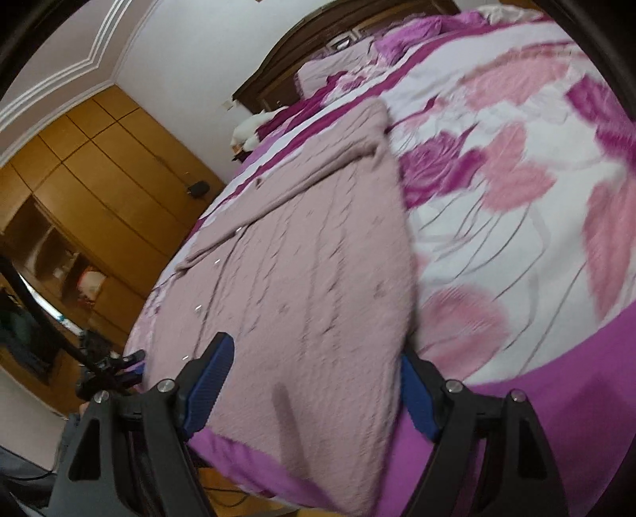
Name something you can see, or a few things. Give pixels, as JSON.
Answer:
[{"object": "wooden wardrobe", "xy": [99, 191]}, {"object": "dusty-pink knitted cardigan", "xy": [302, 255]}, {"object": "bed", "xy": [517, 223]}]

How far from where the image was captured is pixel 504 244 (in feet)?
0.28

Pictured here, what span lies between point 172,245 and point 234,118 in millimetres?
1373

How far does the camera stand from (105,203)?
4.955 feet

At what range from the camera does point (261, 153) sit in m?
1.08

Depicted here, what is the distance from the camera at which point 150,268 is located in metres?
1.79

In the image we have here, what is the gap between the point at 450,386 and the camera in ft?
0.23

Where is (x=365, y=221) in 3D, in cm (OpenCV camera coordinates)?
(4.3, -3.7, 17.5)

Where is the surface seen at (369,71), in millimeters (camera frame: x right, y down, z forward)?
(204, -655, 579)

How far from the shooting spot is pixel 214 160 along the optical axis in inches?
95.18

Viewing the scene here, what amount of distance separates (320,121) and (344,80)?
40.7 cm

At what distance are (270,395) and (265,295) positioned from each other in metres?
0.09

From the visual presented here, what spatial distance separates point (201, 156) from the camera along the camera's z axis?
2.40 m

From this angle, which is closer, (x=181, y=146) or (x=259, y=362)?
(x=259, y=362)

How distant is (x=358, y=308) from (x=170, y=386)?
0.347 ft

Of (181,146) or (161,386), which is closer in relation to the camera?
(161,386)

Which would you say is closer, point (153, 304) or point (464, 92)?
point (464, 92)

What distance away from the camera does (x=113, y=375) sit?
1.019ft
